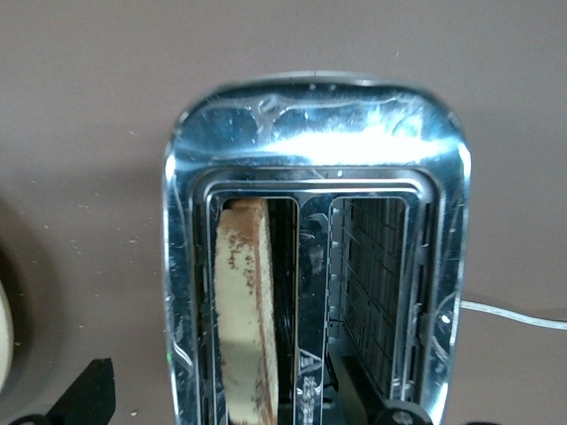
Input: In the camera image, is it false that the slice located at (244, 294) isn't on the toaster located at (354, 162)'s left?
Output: yes
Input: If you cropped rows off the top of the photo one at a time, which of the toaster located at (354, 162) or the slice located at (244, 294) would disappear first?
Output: the toaster
